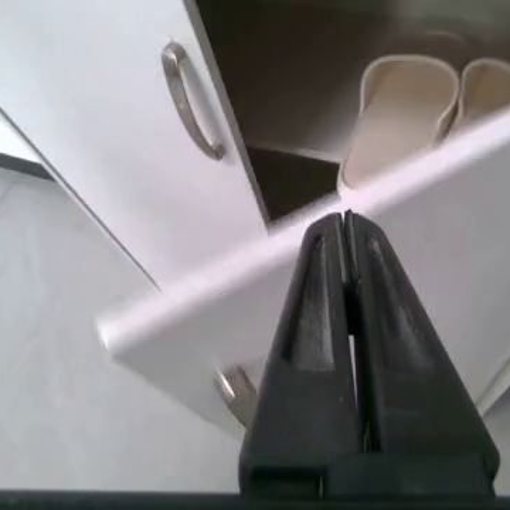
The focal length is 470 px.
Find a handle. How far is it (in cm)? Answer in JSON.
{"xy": [173, 54], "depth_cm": 31.3}
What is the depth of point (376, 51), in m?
0.531
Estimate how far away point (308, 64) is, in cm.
52.7
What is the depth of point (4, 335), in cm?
114.6
